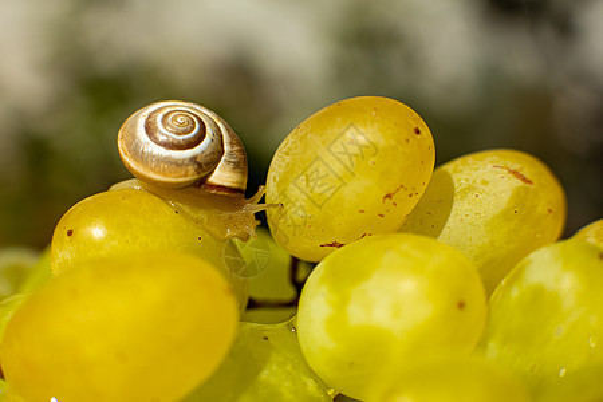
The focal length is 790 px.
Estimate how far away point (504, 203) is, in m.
0.09
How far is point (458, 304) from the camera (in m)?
0.07
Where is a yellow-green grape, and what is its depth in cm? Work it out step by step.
Pixel: (134, 233)
Edge pixels: (59, 223), (235, 248)
Apparent size = √((235 − 59)² + (248 − 223)²) = 178 px
Physical size ≈ 1.8 cm
Distance = focal length × physical size ÷ apparent size = 790 × 1.8 ÷ 178 = 8.0 cm
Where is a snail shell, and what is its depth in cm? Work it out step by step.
Pixel: (182, 148)
Edge pixels: (119, 129), (245, 166)
Apparent size = √((245 − 119)² + (166 − 129)²) = 131 px
Physical size ≈ 1.5 cm
Distance = focal length × physical size ÷ apparent size = 790 × 1.5 ÷ 131 = 9.0 cm
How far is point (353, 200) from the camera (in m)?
0.08
